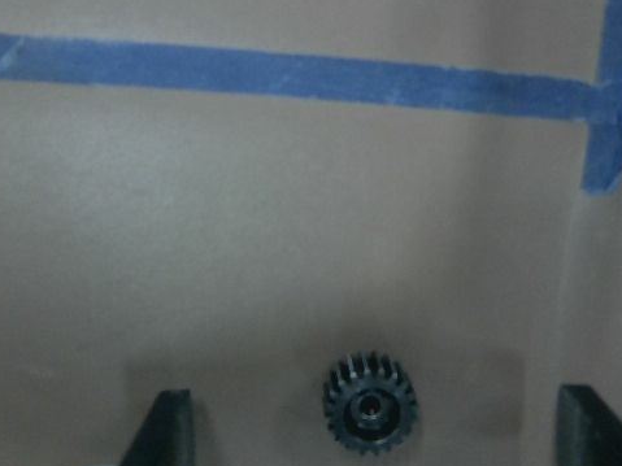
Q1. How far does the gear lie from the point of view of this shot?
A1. Depth: 14.2 centimeters.

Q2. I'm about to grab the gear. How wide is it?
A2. 2.2 centimeters wide.

